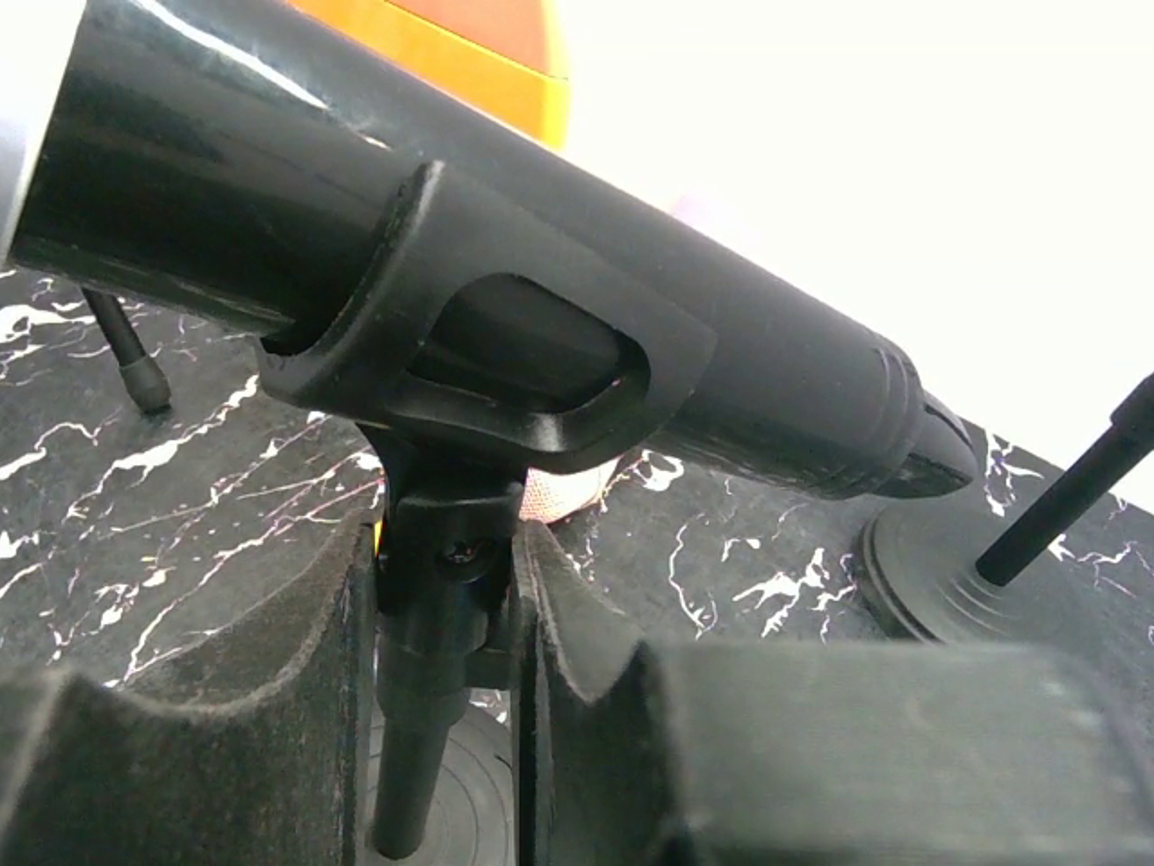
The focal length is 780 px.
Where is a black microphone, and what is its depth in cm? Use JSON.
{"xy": [179, 152], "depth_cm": 6.6}
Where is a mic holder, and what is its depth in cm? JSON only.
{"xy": [954, 590], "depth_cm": 35.7}
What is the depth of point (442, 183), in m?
0.075
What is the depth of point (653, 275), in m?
0.093
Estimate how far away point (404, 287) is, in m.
0.075
